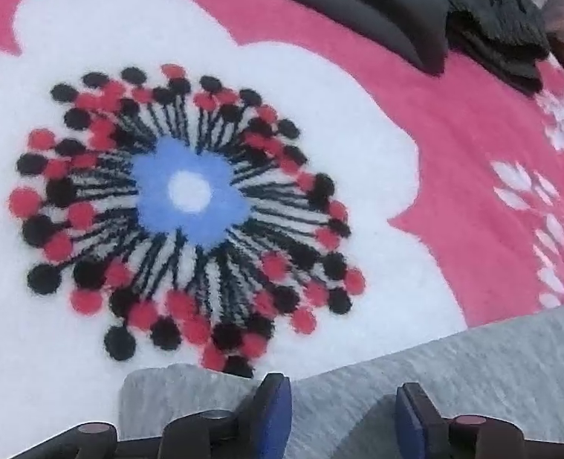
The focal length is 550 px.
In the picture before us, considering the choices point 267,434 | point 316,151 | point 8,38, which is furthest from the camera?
point 316,151

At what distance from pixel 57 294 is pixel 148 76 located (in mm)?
101

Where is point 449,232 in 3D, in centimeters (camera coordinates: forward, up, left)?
(25.3, -0.1, -7.9)

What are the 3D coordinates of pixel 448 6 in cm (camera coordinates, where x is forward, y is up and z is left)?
(32.8, 14.7, -10.5)

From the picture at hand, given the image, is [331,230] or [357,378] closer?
[357,378]

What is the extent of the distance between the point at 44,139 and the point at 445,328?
6.71 inches

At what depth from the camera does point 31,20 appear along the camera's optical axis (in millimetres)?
195

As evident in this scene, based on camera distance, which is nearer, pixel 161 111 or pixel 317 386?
pixel 317 386

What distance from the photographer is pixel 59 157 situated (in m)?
0.172

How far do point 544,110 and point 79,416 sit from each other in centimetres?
40.1

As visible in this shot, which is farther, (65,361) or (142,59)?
(142,59)

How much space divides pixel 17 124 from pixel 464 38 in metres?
0.309

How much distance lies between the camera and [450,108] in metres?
0.318

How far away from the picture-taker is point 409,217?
0.801 ft

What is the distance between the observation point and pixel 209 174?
20.2 cm

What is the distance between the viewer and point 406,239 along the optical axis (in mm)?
235

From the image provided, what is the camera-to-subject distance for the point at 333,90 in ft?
0.872

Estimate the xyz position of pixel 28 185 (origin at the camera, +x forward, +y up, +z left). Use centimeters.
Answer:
(16.1, 1.4, 8.0)

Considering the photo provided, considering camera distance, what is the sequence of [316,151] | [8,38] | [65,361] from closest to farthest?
1. [65,361]
2. [8,38]
3. [316,151]

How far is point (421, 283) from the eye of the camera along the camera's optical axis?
0.226 m

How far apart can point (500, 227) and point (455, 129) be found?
67 millimetres

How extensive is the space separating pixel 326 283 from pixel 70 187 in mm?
97

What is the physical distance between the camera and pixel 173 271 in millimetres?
175
